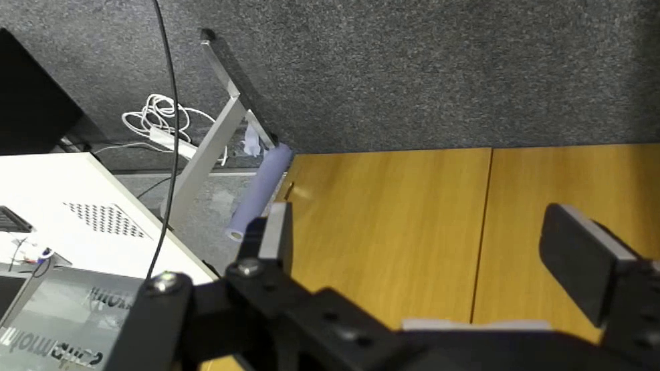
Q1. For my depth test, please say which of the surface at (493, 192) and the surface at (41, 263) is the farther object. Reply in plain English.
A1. The surface at (41, 263) sits farther back.

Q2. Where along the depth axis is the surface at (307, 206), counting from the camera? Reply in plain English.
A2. It's about 1.94 meters away.

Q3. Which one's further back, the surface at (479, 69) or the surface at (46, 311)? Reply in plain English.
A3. The surface at (46, 311).

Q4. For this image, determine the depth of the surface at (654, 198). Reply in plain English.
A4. That's 1.40 meters.

